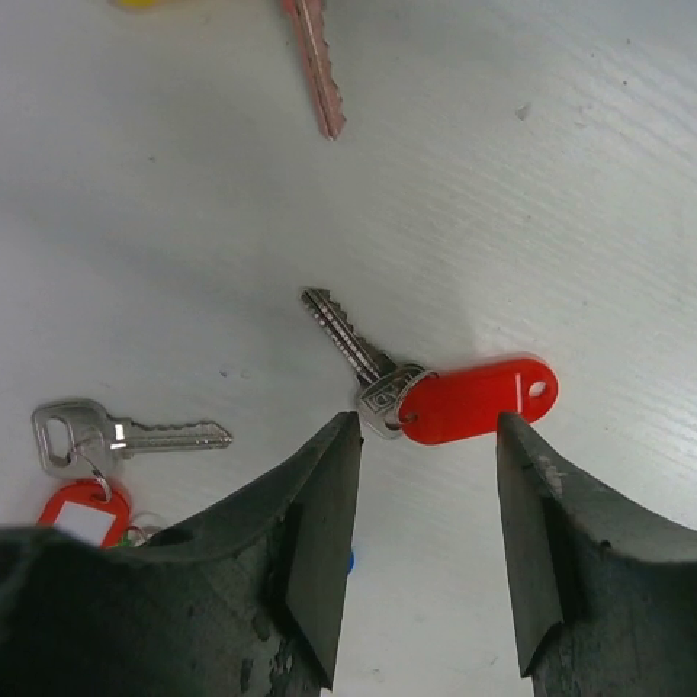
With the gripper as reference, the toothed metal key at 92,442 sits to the left.
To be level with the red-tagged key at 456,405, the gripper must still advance 1.2 centimetres.
